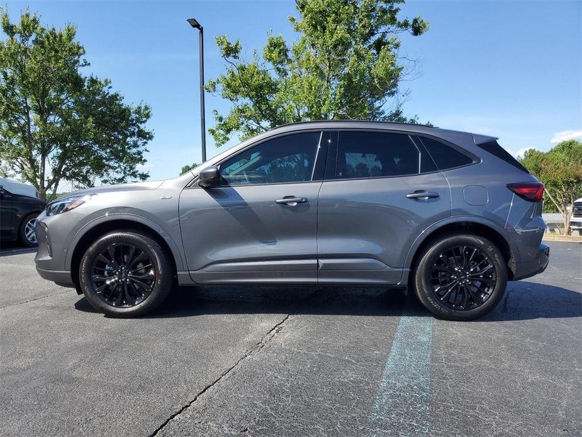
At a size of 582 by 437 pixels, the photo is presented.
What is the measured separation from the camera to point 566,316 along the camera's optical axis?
13.5ft

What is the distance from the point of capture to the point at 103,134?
20469 millimetres

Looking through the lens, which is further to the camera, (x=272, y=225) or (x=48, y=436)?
(x=272, y=225)

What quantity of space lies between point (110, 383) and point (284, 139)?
248cm

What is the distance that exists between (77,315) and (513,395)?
3.67 metres

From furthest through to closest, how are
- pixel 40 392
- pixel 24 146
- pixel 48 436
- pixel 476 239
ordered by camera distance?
pixel 24 146 → pixel 476 239 → pixel 40 392 → pixel 48 436

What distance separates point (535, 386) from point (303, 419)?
1.48 m

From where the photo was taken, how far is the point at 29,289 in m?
5.19

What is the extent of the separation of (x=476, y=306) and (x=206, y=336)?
7.78 feet

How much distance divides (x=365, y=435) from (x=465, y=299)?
2.14m

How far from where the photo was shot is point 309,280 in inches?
149

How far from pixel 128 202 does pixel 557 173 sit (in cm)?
2048

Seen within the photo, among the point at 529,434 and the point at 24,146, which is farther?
the point at 24,146

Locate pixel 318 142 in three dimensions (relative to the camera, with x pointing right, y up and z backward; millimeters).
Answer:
(254, 712, -3977)

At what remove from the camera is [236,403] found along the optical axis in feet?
7.70

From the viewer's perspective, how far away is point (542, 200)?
3.88 metres

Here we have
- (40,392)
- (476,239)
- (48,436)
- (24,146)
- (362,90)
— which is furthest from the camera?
(24,146)

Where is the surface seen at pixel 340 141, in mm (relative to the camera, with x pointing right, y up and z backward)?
(460, 717, -3969)

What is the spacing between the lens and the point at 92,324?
374 cm

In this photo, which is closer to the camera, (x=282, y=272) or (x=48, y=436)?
(x=48, y=436)

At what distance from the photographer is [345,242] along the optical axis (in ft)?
12.3

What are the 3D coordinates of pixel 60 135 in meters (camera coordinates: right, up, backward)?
(-9.95, 3.59, -18.23)

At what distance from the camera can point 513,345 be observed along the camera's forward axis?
3.27 m
